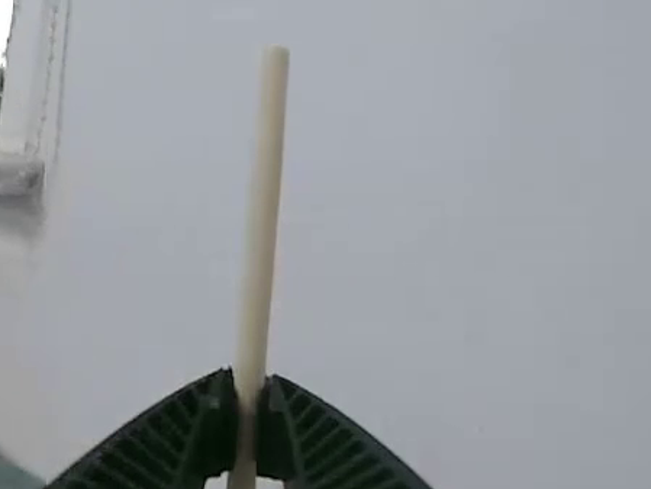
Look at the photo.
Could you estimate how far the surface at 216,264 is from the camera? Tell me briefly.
Roughly 449 mm from the viewpoint.
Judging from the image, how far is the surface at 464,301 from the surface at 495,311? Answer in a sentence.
My estimate is 17 mm.
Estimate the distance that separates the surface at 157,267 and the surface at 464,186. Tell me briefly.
229 mm or so.
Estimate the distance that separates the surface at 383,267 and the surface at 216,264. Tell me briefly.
Somewhere around 122 mm.
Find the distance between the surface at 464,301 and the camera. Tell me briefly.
Estimated at 376 mm.
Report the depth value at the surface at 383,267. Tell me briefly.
Estimated at 395 mm.
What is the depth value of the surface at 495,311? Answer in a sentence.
It's roughly 370 mm from the lens.
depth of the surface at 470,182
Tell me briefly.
Around 368 mm.
